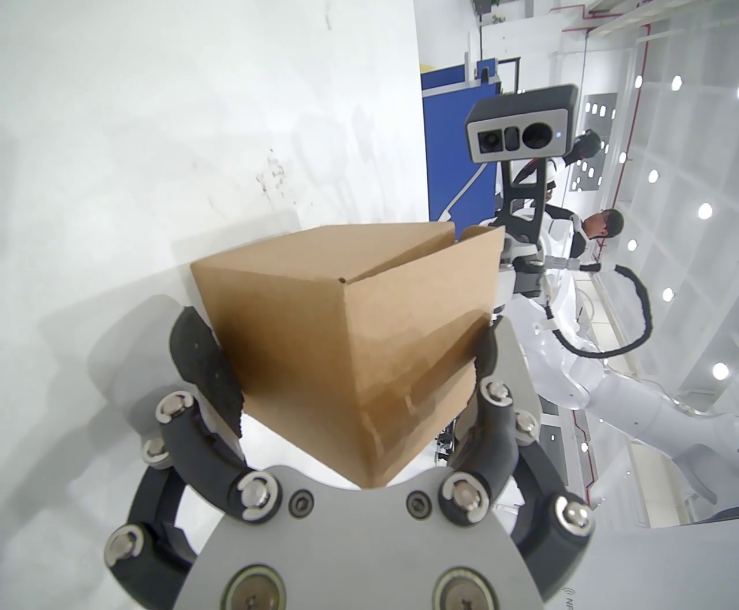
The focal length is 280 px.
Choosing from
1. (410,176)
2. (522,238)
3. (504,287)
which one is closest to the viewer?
(504,287)

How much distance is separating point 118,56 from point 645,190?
334.58 inches

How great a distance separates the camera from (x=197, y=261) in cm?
10.9

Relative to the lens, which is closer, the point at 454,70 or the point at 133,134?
the point at 133,134

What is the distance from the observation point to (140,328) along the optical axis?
0.308ft

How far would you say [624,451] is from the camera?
464.1 cm

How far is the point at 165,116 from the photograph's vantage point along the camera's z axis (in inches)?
3.75

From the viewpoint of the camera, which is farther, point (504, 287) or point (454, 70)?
point (454, 70)

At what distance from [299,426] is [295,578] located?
59 mm

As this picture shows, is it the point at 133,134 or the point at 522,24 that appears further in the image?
the point at 522,24

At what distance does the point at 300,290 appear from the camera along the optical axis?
74 mm

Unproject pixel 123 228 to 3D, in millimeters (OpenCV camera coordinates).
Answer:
(-78, -27, 87)

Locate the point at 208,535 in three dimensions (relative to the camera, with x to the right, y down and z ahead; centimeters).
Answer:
(-7.0, 10.3, 12.1)

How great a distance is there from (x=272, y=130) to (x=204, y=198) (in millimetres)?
63

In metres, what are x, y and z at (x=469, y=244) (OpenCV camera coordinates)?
(0.038, -0.024, 0.096)

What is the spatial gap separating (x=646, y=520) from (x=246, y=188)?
677.4cm

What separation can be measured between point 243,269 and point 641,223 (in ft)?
27.526

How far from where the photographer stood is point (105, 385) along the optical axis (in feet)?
0.278

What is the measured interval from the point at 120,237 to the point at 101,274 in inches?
0.54

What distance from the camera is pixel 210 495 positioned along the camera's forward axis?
61 mm

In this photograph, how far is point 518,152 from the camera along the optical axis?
18.3 centimetres

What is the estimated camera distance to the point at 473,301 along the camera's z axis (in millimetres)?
107

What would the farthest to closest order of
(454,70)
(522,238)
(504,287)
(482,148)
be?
(454,70)
(522,238)
(482,148)
(504,287)
